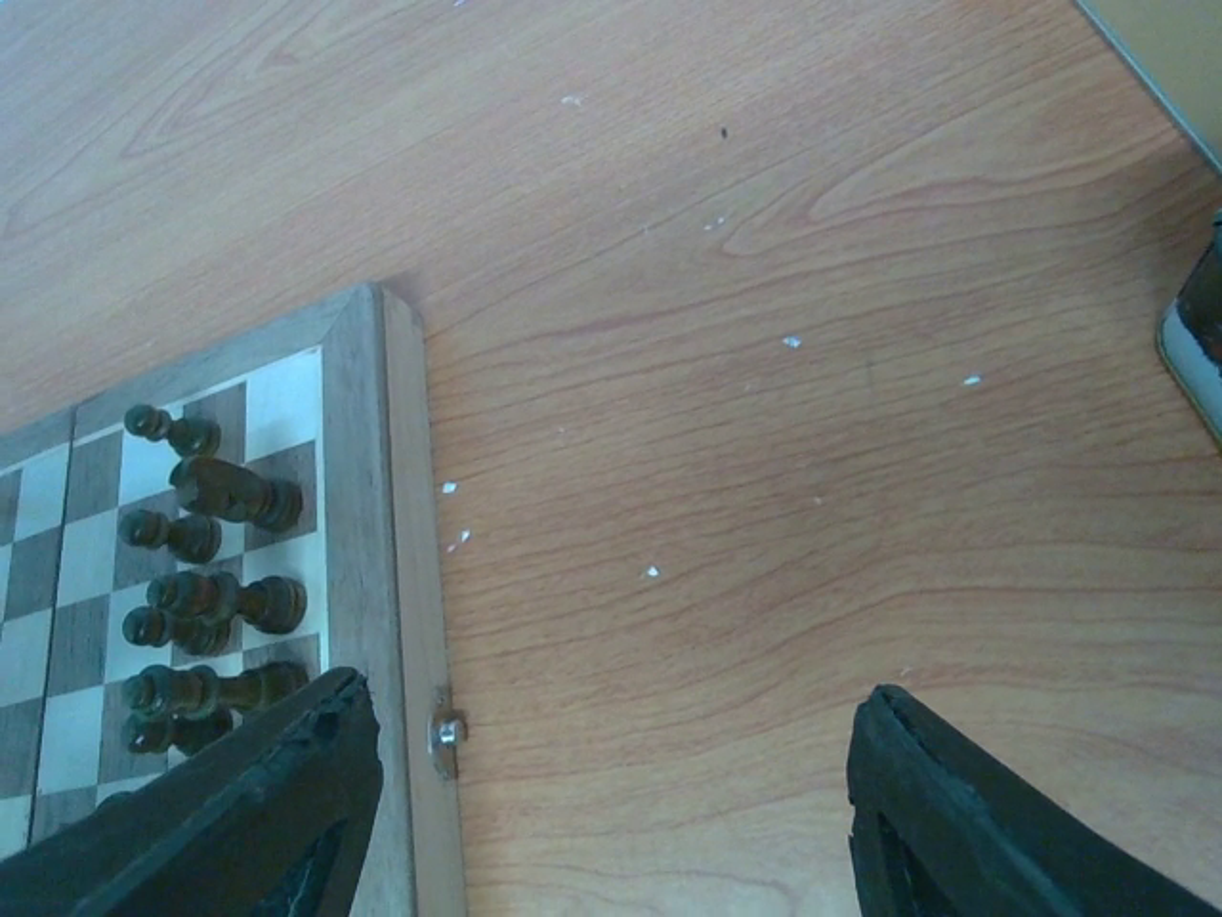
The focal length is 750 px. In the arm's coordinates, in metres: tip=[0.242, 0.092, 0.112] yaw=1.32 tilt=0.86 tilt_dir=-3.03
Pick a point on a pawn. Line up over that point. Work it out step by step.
Pawn: pixel (193, 535)
Where the gripper would land: (784, 699)
Gap right in the image ≈ -0.174 m
Gap up in the image ≈ 0.049 m
Image right, in the arm's axes = (cos(yaw), sin(yaw)) = (cos(1.32), sin(1.32)) = (0.248, 0.969)
Image up, in the arm's axes = (-sin(yaw), cos(yaw)) = (-0.969, 0.248)
Move = gap right × image right + gap up × image up = -0.174 × (0.248, 0.969) + 0.049 × (-0.969, 0.248) = (-0.091, -0.156) m
Target = tip + move = (0.242, 0.092) + (-0.091, -0.156) = (0.151, -0.064) m
Length of the move = √((-0.091)² + (-0.156)²) = 0.181 m
Already lined up (within 0.02 m)? 0.181 ≥ 0.02, so no
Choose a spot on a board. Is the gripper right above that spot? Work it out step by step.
Board: pixel (316, 400)
Where the gripper would land: (784, 699)
Gap right in the image ≈ -0.138 m
Gap up in the image ≈ 0.093 m
Image right, in the arm's axes = (cos(yaw), sin(yaw)) = (cos(1.32), sin(1.32)) = (0.248, 0.969)
Image up, in the arm's axes = (-sin(yaw), cos(yaw)) = (-0.969, 0.248)
Move = gap right × image right + gap up × image up = -0.138 × (0.248, 0.969) + 0.093 × (-0.969, 0.248) = (-0.124, -0.111) m
Target = tip + move = (0.242, 0.092) + (-0.124, -0.111) = (0.118, -0.019) m
Length of the move = √((-0.124)² + (-0.111)²) = 0.166 m
Lined up (within 0.02 m)? 0.166 ≥ 0.02, so no
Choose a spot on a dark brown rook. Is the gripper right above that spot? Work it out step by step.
Dark brown rook: pixel (218, 488)
Where the gripper would land: (784, 699)
Gap right in the image ≈ -0.141 m
Gap up in the image ≈ 0.057 m
Image right, in the arm's axes = (cos(yaw), sin(yaw)) = (cos(1.32), sin(1.32)) = (0.248, 0.969)
Image up, in the arm's axes = (-sin(yaw), cos(yaw)) = (-0.969, 0.248)
Move = gap right × image right + gap up × image up = -0.141 × (0.248, 0.969) + 0.057 × (-0.969, 0.248) = (-0.090, -0.122) m
Target = tip + move = (0.242, 0.092) + (-0.090, -0.122) = (0.152, -0.030) m
Length of the move = √((-0.090)² + (-0.122)²) = 0.152 m
Lined up (within 0.02 m)? 0.152 ≥ 0.02, so no
